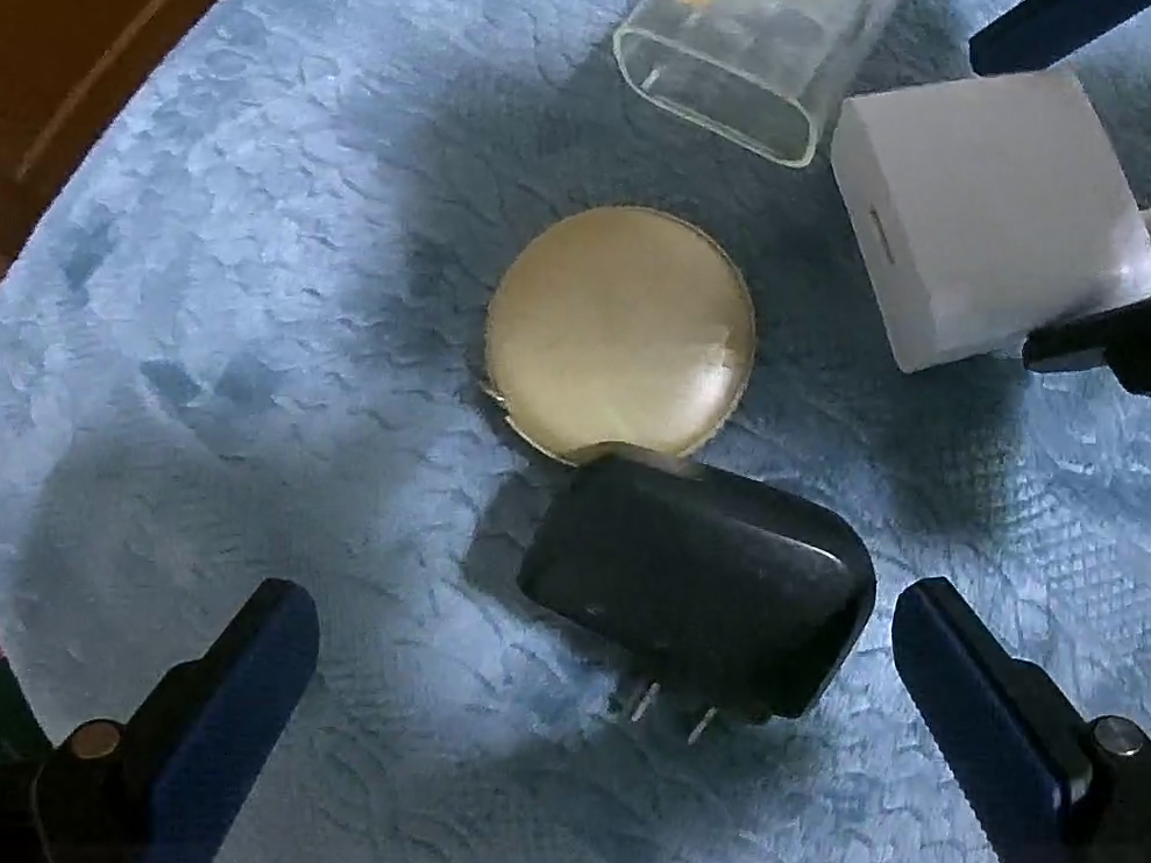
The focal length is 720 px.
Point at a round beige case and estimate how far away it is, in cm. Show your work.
Location: (620, 329)
Edge pixels: (485, 331), (756, 338)
Apparent size = √((756 - 485)² + (338 - 331)²) = 271 px
Real size ≈ 5.2 cm
Distance = focal length · real size / apparent size = 720 · 5.2 / 271 = 13.8 cm
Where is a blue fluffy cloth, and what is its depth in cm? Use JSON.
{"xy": [318, 165], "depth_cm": 16.9}
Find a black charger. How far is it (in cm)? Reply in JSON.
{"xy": [690, 597], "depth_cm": 11.1}
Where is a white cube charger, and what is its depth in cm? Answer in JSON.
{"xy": [980, 213], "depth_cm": 11.4}
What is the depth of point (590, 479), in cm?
11.5
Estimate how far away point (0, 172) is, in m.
0.80
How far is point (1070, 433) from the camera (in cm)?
12.8
